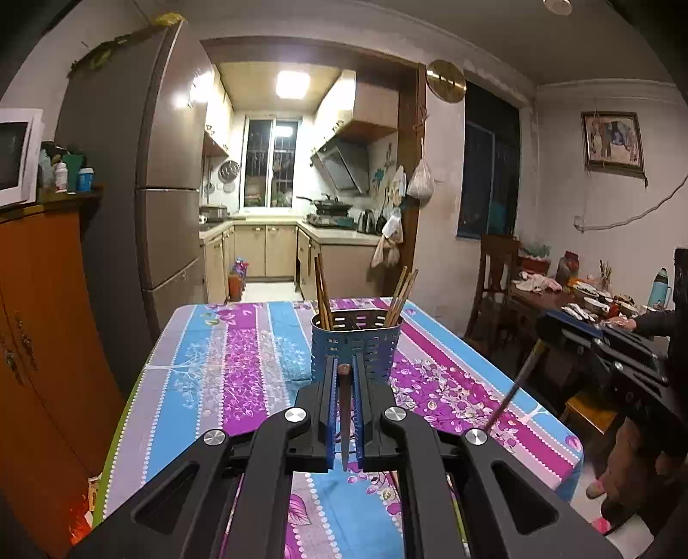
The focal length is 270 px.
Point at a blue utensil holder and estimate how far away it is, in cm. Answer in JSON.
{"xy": [357, 333], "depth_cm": 39.5}
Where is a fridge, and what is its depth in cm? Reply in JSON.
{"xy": [156, 218], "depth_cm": 74.4}
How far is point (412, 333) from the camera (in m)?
0.698
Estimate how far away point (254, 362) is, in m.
0.520
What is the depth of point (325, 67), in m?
1.763
